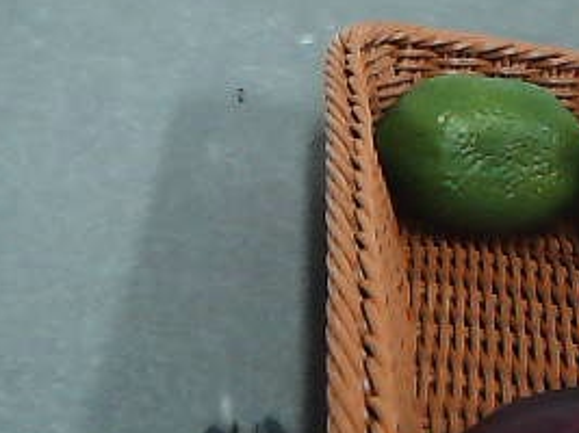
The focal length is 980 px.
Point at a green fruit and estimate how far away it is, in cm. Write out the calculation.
Location: (482, 152)
Endpoints: (483, 76), (483, 230)
Span in the image = 230 - 76 = 154 px
Actual span: about 5.5 cm
Depth = focal length * actual span / span in the image = 980 * 5.5 / 154 = 35.0 cm
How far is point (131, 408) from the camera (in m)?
0.29
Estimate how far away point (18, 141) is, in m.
0.41
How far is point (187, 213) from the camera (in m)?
0.38
